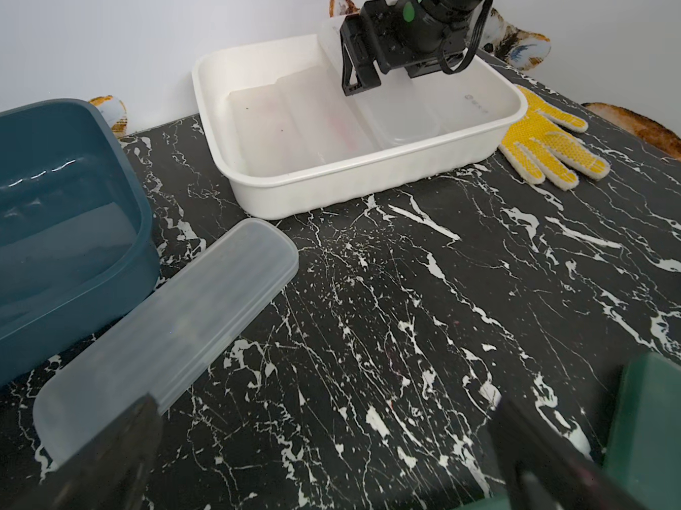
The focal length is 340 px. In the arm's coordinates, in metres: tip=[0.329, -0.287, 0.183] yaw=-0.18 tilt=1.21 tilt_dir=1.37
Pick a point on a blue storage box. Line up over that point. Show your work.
Blue storage box: pixel (132, 178)
Spot straight below the gripper: (318, 491)
Error right in the image: about -0.165 m
Error up in the image: about 0.198 m
Image right, in the arm's axes = (cos(yaw), sin(yaw)) = (cos(-0.18), sin(-0.18)) = (0.984, -0.179)
Image up, in the arm's axes = (-sin(yaw), cos(yaw)) = (0.179, 0.984)
Move = error right * image right + error up * image up = -0.165 * (0.984, -0.179) + 0.198 * (0.179, 0.984) = (-0.127, 0.224) m
Goal = tip + move = (0.329, -0.287) + (-0.127, 0.224) = (0.202, -0.063) m
Length of the move = sqrt((-0.127)^2 + 0.224^2) = 0.257 m
Lined up before the move (within 0.02 m)? 0.257 >= 0.02, so no
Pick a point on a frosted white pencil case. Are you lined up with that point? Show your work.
Frosted white pencil case: pixel (169, 335)
Spot straight below the gripper: (318, 491)
Error right in the image: about -0.121 m
Error up in the image: about 0.093 m
Image right, in the arm's axes = (cos(yaw), sin(yaw)) = (cos(-0.18), sin(-0.18)) = (0.984, -0.179)
Image up, in the arm's axes = (-sin(yaw), cos(yaw)) = (0.179, 0.984)
Move = error right * image right + error up * image up = -0.121 * (0.984, -0.179) + 0.093 * (0.179, 0.984) = (-0.102, 0.113) m
Goal = tip + move = (0.329, -0.287) + (-0.102, 0.113) = (0.227, -0.174) m
Length of the move = sqrt((-0.102)^2 + 0.113^2) = 0.152 m
Lined up (within 0.02 m)? 0.152 >= 0.02, so no
